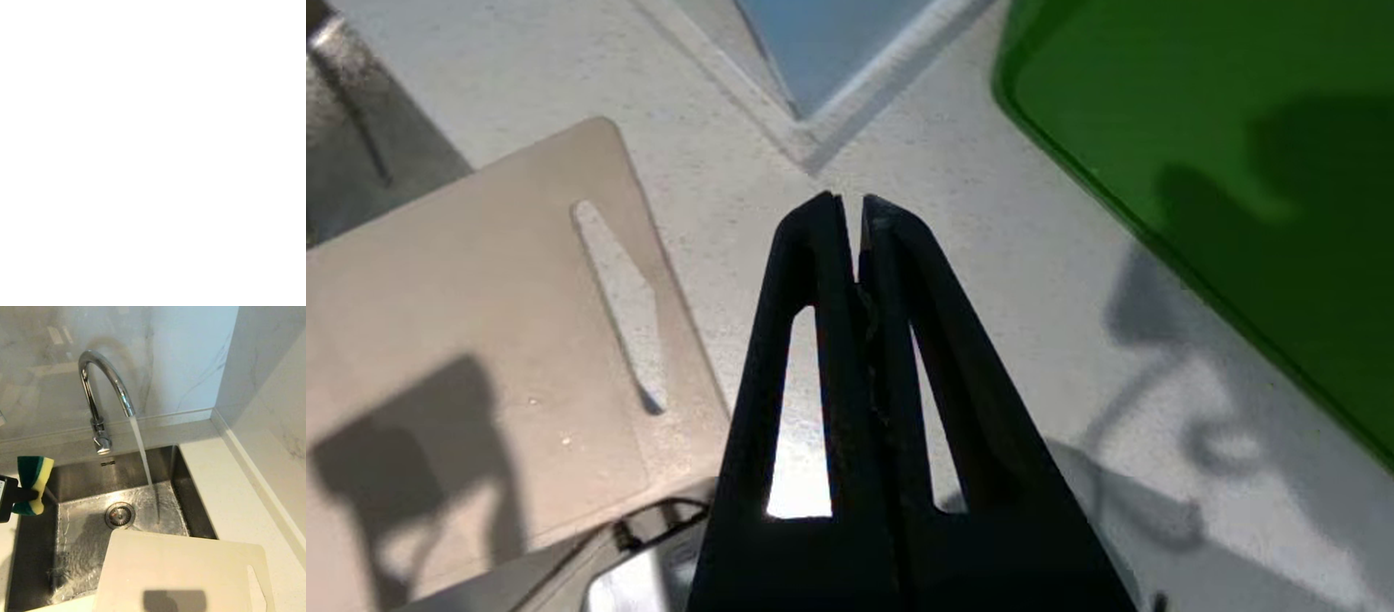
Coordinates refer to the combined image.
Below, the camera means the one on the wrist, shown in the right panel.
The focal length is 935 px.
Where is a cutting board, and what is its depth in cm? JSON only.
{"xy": [413, 385], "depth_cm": 64.3}
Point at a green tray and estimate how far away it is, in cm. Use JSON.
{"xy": [1360, 109], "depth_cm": 55.6}
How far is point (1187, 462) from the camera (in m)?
0.545
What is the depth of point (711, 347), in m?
0.615
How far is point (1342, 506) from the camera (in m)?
0.519
